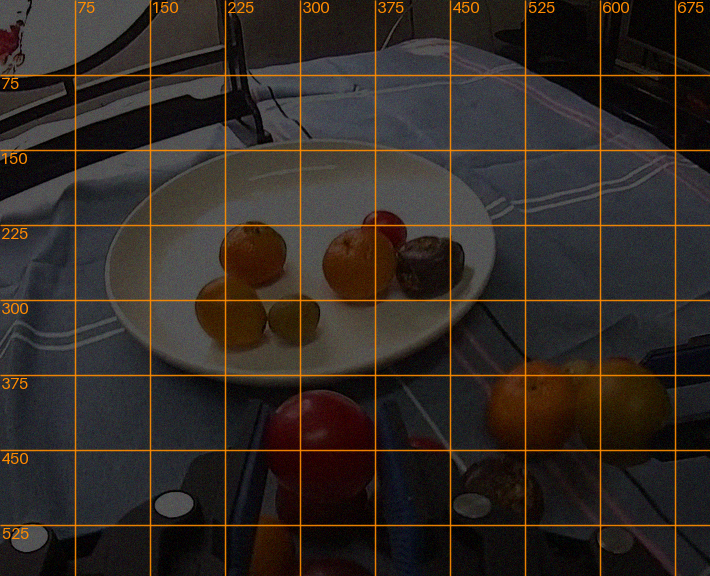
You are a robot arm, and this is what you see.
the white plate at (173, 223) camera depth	34 cm
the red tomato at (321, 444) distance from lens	10 cm
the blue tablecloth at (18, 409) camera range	21 cm
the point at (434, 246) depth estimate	29 cm
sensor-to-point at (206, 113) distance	46 cm
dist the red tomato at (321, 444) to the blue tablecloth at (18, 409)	21 cm
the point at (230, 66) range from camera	44 cm
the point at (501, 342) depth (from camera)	27 cm
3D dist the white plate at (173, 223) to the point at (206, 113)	18 cm
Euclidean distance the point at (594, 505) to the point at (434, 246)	17 cm
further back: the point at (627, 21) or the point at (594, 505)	the point at (627, 21)
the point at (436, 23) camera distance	119 cm
